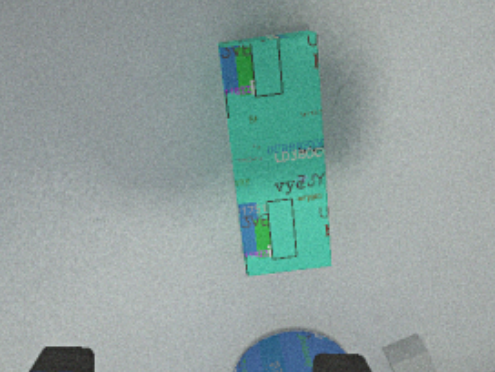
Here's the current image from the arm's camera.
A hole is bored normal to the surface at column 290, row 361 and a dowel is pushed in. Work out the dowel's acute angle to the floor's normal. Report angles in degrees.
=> 90°
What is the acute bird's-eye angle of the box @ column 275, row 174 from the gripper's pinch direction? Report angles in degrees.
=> 81°
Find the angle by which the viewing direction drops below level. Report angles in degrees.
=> 74°
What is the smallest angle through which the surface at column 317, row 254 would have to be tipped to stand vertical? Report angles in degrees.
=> 90°
